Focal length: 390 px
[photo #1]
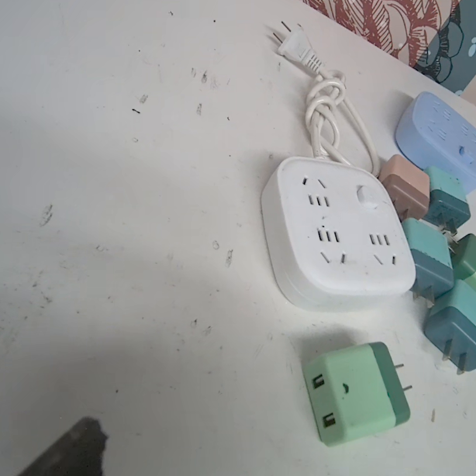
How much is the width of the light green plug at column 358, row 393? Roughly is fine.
around 5cm
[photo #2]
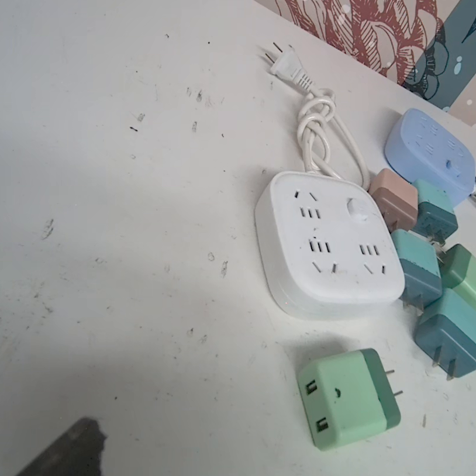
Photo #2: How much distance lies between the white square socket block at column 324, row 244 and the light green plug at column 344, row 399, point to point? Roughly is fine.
around 9cm
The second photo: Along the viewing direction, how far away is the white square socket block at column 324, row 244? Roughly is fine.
around 26cm
